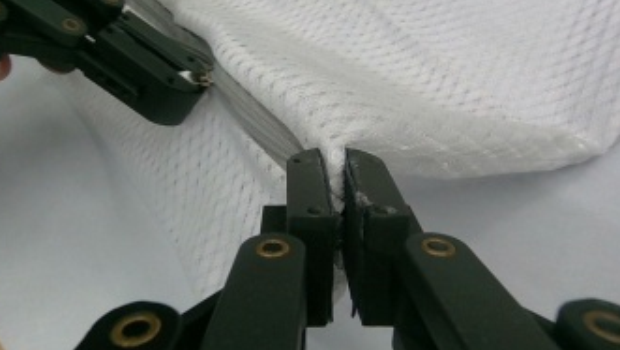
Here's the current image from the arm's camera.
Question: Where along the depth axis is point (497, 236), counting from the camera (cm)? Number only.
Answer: 16

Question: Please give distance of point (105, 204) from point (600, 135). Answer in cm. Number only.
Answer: 23

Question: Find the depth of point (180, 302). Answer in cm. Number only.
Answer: 18

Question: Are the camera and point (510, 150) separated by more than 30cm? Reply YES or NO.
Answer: NO.

